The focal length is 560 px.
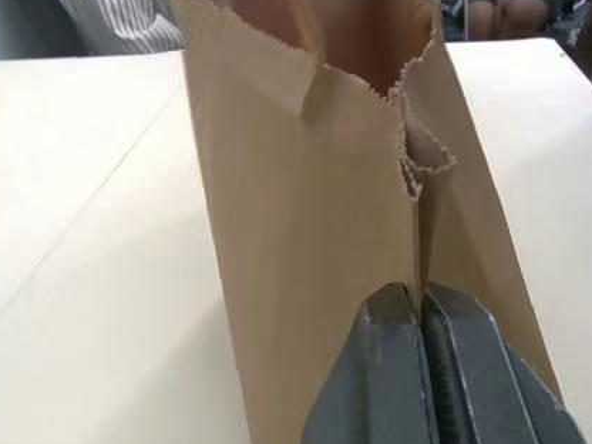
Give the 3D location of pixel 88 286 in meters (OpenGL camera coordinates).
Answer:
(-0.127, -0.041, -0.359)

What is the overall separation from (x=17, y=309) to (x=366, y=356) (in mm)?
328

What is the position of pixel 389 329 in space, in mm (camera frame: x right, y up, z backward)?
(12, -14, -72)

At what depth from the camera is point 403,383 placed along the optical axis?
64mm

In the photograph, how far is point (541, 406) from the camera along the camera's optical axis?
2.43 inches

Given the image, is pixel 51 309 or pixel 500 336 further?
pixel 51 309

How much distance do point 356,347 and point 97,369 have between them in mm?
256

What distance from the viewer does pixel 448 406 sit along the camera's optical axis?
0.063m

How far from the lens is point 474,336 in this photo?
7.0cm

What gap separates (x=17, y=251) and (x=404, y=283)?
14.81 inches

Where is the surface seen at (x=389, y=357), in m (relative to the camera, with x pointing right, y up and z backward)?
(0.011, -0.017, -0.068)

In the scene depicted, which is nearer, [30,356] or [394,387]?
[394,387]

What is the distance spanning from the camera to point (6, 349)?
0.316 m

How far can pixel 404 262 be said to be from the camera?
0.278ft

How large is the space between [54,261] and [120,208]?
0.069 m

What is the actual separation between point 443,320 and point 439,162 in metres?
0.023

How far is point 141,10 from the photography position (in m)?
0.920

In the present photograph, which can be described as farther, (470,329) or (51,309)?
(51,309)

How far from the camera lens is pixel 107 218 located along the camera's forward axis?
427 mm

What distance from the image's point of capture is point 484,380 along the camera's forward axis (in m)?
0.064

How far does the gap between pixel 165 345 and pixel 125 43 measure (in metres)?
0.718
